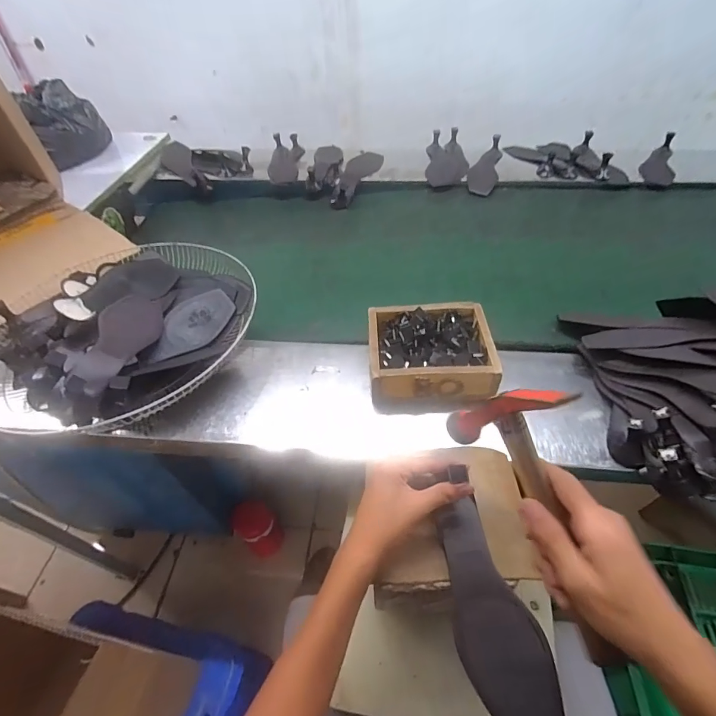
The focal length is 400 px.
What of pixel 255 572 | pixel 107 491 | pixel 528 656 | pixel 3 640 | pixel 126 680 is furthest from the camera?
pixel 255 572

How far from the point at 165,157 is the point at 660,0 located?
191.6 cm

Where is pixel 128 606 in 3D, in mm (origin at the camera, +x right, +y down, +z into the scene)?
(-636, 687, 1100)

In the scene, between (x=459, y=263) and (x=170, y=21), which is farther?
(x=170, y=21)

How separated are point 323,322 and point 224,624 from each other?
97.1cm

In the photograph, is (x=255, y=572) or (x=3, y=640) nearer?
(x=3, y=640)

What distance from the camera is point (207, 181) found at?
3.546ft

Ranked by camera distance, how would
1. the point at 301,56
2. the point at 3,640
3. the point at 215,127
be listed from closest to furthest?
1. the point at 3,640
2. the point at 301,56
3. the point at 215,127

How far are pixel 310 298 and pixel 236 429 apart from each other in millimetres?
330

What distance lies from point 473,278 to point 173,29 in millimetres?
1883

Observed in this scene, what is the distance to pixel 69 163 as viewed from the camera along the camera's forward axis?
110.9 cm

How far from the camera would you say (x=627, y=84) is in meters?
1.679

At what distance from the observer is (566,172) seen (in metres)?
1.024

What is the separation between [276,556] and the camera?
121.0 centimetres

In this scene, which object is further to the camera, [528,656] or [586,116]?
[586,116]

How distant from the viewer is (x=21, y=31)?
65.07 inches

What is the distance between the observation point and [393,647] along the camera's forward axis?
1.619 feet

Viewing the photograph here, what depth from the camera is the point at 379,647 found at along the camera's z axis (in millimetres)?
493

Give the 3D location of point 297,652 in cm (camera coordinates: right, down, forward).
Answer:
(-5.3, 25.6, 34.7)

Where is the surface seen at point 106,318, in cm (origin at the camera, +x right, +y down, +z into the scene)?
(-36.4, -5.7, 57.5)

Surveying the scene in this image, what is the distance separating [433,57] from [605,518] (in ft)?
6.384

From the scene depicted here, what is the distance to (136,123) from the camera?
6.185 feet

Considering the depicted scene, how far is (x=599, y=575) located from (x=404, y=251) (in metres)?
0.673
